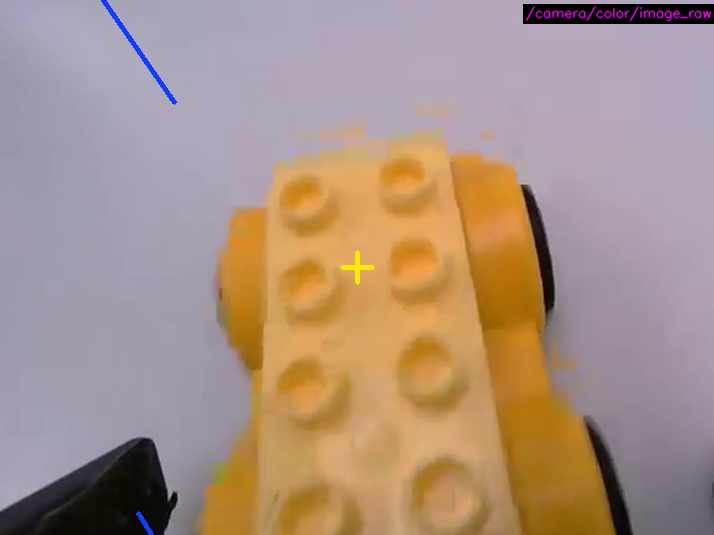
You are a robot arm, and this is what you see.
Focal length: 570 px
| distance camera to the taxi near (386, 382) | 0.07 m. |
